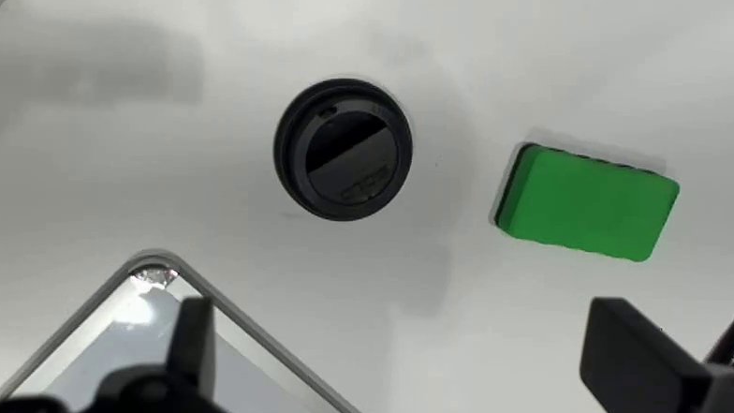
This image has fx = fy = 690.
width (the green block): 55 millimeters
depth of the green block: 411 millimeters
